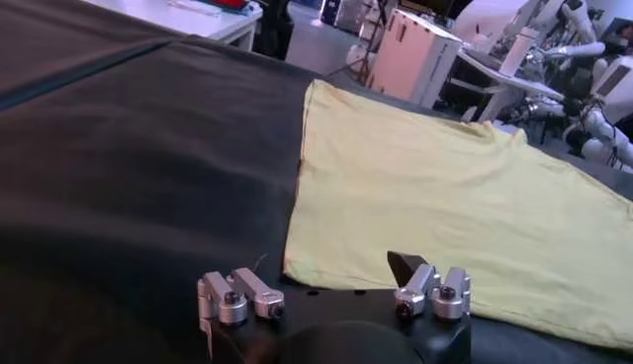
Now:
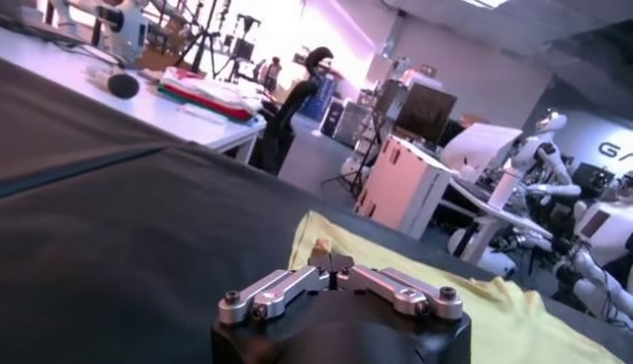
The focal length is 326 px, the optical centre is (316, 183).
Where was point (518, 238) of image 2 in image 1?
[530, 107]
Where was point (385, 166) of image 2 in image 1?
[391, 45]
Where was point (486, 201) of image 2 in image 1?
[497, 69]
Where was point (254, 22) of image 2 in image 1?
out of view
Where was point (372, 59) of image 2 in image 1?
out of view
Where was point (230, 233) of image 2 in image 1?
[248, 109]
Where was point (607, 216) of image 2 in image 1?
[628, 70]
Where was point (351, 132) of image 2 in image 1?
[354, 15]
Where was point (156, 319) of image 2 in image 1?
[204, 170]
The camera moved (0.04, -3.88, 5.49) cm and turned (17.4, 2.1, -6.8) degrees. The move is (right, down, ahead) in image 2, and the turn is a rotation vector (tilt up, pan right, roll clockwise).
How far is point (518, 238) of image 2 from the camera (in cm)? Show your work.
Match in image 1: (530, 107)
Lens distortion: small
With the camera's turn undone = (530, 107) rotated by (-17.4, -2.1, 6.8) degrees = (512, 232)
Shift in x = 512 - 518 = -6 px, too small to triangulate
Estimated depth ≈ 209.7 cm
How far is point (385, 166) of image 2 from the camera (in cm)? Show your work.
Match in image 1: (391, 45)
Lens distortion: small
With the camera's turn undone = (391, 45) rotated by (-17.4, -2.1, 6.8) degrees = (383, 160)
Shift in y = 160 - 166 = -6 px, too small to triangulate
Estimated depth ≈ 171.4 cm
